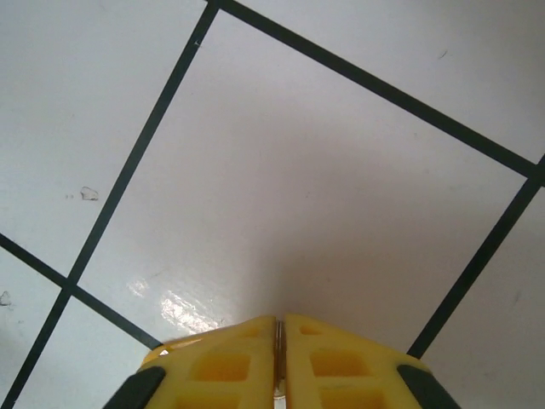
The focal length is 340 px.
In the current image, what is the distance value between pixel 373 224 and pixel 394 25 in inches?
2.12

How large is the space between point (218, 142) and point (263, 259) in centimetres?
3.7

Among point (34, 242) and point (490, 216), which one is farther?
point (34, 242)

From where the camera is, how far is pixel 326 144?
0.094 m

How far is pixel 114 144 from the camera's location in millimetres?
103

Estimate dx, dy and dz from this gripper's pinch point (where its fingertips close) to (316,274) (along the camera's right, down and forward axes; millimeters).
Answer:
(11, -15, 4)

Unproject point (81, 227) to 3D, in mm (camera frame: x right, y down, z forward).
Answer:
(-61, 6, 107)

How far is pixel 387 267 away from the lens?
0.307 feet

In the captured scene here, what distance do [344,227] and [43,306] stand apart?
101 millimetres

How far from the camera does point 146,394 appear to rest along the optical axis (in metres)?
0.057

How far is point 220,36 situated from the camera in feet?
0.316

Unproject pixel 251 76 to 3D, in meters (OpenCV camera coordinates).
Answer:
(-0.006, -0.038, 0.096)

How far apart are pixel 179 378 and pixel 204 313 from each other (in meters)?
0.042

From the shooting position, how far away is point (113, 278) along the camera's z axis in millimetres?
106

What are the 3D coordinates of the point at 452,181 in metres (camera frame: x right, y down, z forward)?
(0.048, -0.007, 0.089)

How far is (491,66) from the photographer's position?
0.283 feet

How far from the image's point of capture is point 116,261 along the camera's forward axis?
106mm

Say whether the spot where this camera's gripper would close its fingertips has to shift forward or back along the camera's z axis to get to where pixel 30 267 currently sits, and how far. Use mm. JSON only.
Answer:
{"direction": "forward", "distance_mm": 17}

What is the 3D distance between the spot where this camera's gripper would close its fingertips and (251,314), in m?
0.011

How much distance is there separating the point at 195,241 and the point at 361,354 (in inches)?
2.22

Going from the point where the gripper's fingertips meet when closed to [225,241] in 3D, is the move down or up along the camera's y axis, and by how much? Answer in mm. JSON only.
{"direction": "up", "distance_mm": 24}

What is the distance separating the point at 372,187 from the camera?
0.093 metres

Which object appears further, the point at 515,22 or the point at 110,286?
the point at 110,286

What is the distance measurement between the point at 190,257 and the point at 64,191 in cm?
4.7
